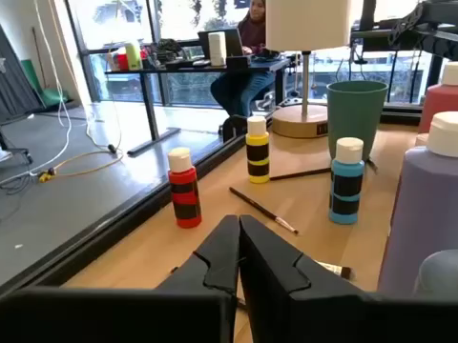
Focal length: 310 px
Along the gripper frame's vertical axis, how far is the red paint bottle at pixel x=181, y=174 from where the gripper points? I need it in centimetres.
The gripper should go 7 cm down.

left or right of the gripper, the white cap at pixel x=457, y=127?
Going by the photo, right.

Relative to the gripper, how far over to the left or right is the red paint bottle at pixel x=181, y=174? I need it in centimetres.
4 cm to the left, approximately.

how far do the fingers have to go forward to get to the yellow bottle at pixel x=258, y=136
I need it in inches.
Looks like 13 in.

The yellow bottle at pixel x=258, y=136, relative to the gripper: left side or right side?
It's right for the yellow bottle at pixel x=258, y=136.

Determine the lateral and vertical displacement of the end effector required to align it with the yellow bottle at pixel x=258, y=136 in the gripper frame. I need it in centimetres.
Go 6 cm to the right and 5 cm down.

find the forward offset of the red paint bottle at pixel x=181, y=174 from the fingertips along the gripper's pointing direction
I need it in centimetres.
It's 24 cm.

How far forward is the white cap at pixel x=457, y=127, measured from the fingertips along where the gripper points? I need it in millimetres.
Still 84 mm.

